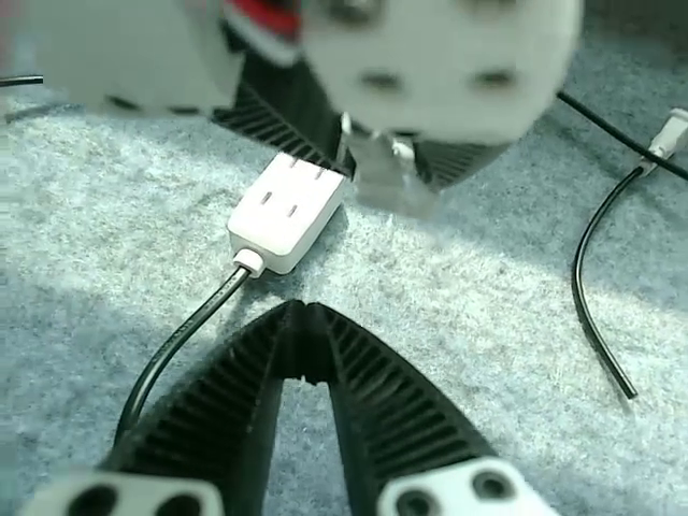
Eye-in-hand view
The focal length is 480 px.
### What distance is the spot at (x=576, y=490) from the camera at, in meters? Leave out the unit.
0.172

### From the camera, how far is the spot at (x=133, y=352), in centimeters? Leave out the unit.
19.6

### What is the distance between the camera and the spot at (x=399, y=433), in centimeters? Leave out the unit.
9.1

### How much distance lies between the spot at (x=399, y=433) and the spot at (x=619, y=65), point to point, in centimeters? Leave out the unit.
34.2

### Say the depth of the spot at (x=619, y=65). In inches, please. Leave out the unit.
13.2

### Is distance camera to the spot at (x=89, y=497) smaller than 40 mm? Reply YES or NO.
NO.

